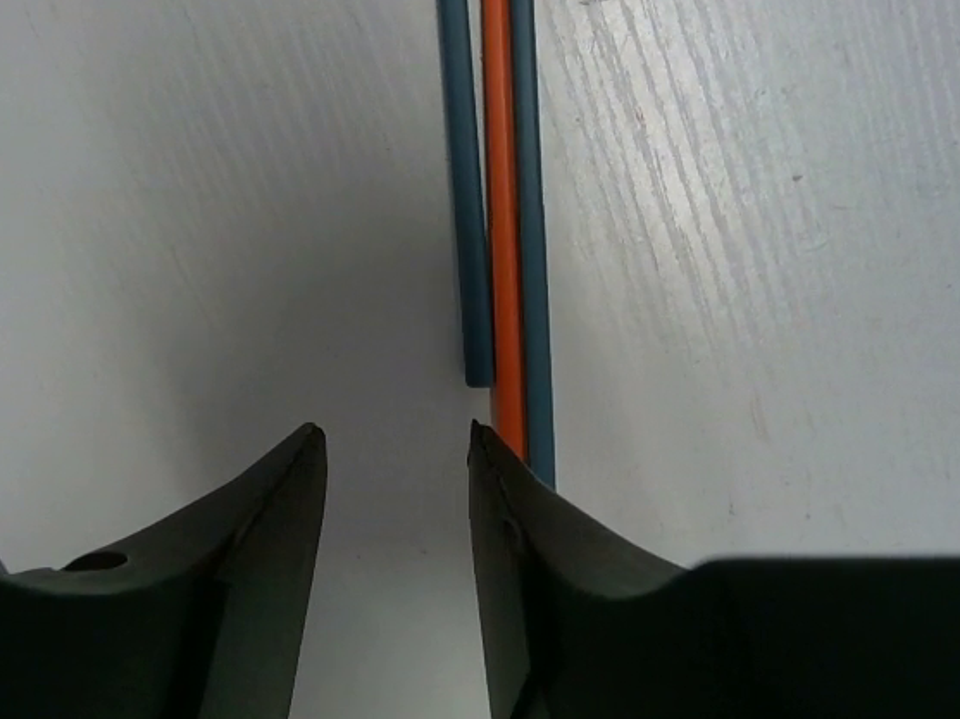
Q: Give me the depth of the thin orange-red stick. In millimetres, please.
A: 163mm
Q: Where does the thin orange-red stick sit, left or right, with respect to the gripper?
A: Right
